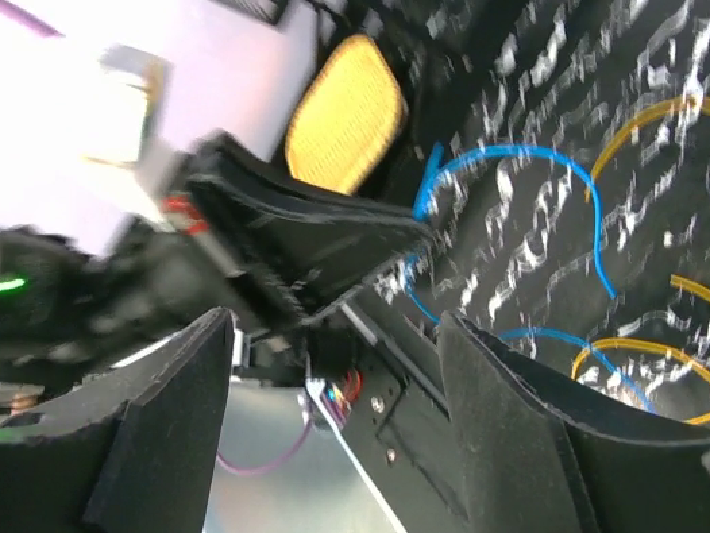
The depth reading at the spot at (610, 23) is 45cm.
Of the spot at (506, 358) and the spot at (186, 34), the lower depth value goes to the spot at (506, 358).
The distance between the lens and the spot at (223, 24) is 66cm.
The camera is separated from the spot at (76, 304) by 25cm.
